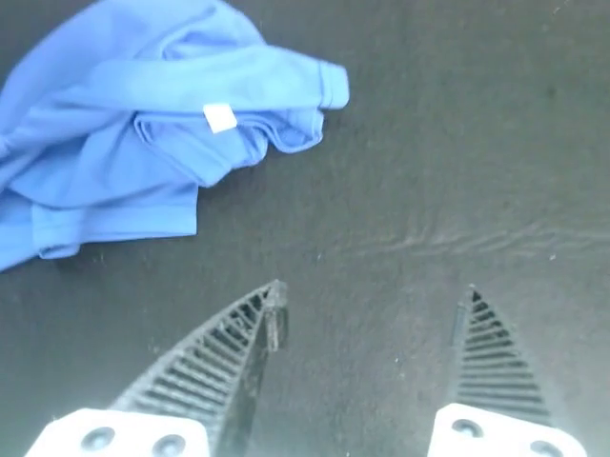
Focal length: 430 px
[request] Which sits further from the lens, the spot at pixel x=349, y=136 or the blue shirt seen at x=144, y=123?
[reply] The more distant is the spot at pixel x=349, y=136.
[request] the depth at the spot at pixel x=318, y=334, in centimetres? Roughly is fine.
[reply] It's 27 cm away.
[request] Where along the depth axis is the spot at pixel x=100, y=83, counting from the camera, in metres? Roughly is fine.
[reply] The depth is 0.22 m.
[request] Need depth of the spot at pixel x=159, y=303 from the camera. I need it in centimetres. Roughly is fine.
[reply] It's roughly 27 cm from the lens.
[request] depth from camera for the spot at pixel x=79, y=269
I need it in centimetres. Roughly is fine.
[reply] About 27 cm from the camera.
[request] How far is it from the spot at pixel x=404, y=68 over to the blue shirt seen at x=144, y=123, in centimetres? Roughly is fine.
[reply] 16 cm or so.
